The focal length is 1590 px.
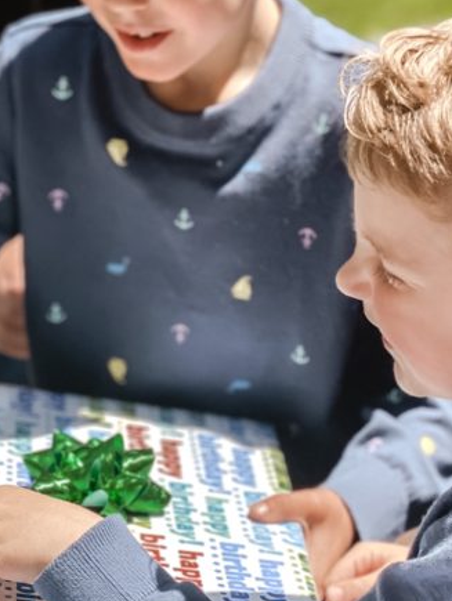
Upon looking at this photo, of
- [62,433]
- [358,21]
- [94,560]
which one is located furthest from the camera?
[358,21]

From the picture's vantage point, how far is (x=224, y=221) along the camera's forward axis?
1.70 m

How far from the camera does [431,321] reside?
1.16 meters

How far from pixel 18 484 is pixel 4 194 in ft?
1.55

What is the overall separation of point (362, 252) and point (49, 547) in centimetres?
32

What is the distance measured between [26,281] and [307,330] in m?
0.33

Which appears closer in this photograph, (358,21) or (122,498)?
(122,498)

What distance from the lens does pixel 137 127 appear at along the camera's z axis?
170 centimetres

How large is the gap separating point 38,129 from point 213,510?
1.74 ft

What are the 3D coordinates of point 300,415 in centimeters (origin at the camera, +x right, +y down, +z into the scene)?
(8, 12, 173)

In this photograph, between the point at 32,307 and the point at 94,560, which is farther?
the point at 32,307

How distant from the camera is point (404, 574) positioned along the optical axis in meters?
1.09

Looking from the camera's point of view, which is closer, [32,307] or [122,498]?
[122,498]

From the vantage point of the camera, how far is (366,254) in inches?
46.7

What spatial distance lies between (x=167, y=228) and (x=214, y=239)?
0.05m

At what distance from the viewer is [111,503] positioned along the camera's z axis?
1366mm

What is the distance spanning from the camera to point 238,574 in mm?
1314

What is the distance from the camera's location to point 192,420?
1.64 metres

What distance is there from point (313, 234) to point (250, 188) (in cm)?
8

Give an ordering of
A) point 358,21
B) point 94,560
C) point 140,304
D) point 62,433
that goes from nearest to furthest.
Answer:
point 94,560
point 62,433
point 140,304
point 358,21

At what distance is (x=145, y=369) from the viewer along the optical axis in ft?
5.72

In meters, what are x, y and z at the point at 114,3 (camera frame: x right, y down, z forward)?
(-0.11, -0.29, 1.53)

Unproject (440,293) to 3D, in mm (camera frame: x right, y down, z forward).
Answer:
(156, -5, 1153)
